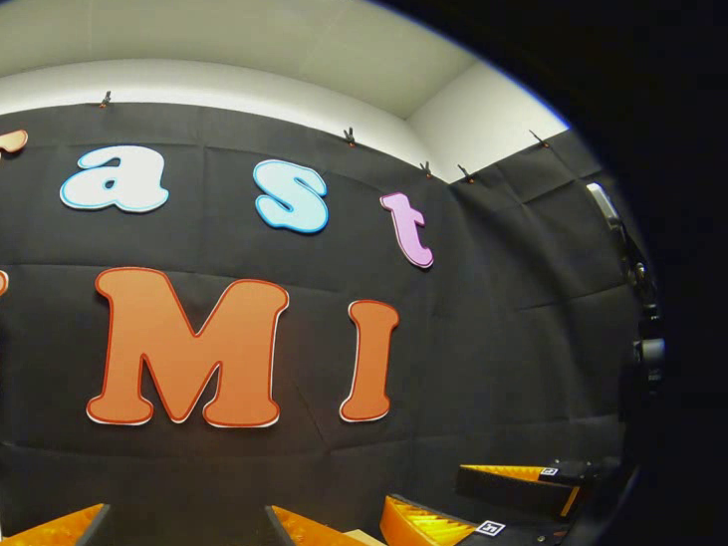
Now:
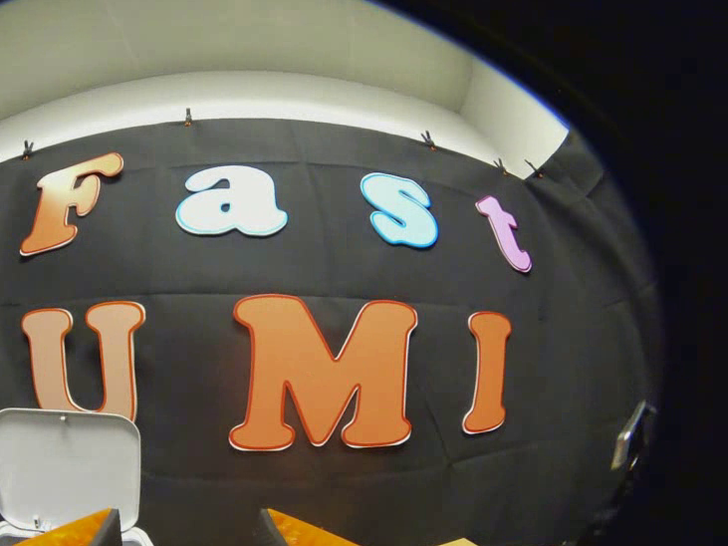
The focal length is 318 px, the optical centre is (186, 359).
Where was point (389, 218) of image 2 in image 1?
[276, 203]
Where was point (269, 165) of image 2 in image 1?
[166, 147]
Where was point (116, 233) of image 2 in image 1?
[1, 205]
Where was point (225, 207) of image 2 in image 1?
[109, 184]
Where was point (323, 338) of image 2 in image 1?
[184, 313]
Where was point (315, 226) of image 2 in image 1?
[195, 206]
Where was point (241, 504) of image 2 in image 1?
[105, 480]
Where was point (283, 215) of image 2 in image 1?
[164, 193]
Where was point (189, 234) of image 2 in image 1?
[68, 208]
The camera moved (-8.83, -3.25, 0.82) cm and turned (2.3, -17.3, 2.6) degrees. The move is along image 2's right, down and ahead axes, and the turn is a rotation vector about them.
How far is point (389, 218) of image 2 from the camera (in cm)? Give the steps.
Match in image 1: (276, 203)
Lens distortion: too large to triangulate
Depth by eye ~ 53.9 cm
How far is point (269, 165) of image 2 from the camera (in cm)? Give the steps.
Match in image 1: (166, 147)
Lens distortion: too large to triangulate
Depth by eye ~ 61.6 cm
